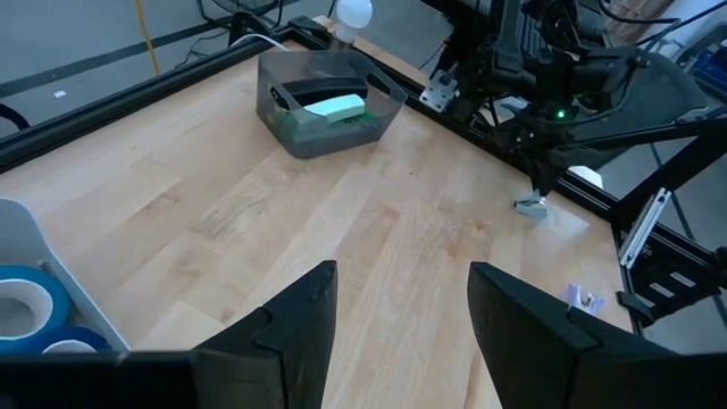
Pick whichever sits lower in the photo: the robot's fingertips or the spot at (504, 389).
the spot at (504, 389)
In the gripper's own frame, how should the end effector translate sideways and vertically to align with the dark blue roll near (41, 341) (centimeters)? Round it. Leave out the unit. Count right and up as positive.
[-22, -11]
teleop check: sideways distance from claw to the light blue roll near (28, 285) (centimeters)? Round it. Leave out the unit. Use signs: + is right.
-25
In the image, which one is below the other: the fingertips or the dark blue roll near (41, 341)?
the dark blue roll near (41, 341)
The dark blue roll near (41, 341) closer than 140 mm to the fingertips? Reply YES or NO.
NO
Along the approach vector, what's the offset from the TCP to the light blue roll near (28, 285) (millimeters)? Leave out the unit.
128
